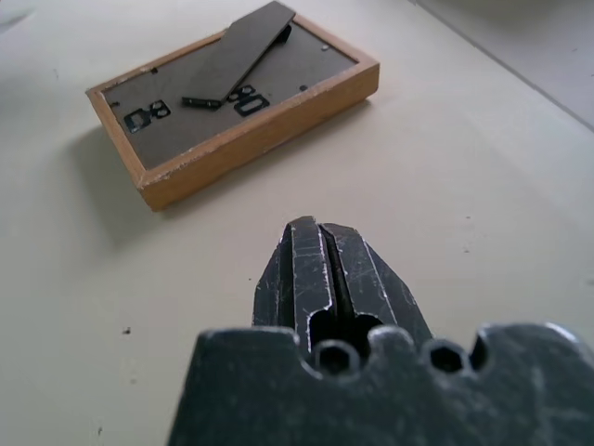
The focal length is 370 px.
(1) In this picture, how far from the camera is the spot at pixel <151, 249>?
Solution: 7.1 inches
(2) camera to the spot at pixel <351, 202> distance pls
Solution: 7.2 inches
(3) For the spot at pixel <88, 216> and the spot at pixel <329, 302>, whose distance to the camera is larger?
Solution: the spot at pixel <88, 216>
(4) How far does the camera sit from the spot at pixel <90, 237>?
Solution: 7.4 inches
(5) The spot at pixel <329, 302> is how far from the spot at pixel <90, 237>?
Solution: 6.6 inches
(6) At what distance from the camera does the spot at pixel <78, 234> appear?
Solution: 7.5 inches
